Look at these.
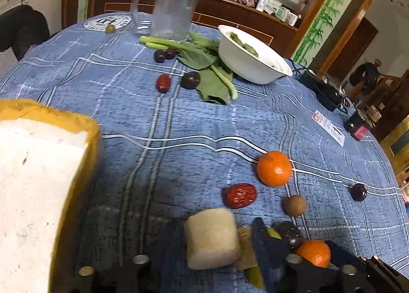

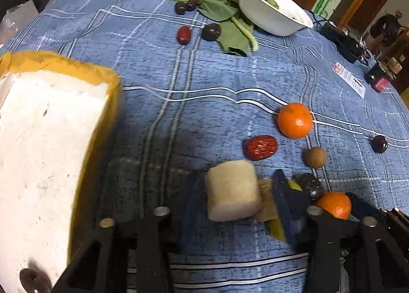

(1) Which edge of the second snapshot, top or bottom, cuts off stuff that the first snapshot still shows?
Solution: Top
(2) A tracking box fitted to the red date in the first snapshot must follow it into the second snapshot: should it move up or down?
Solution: Up
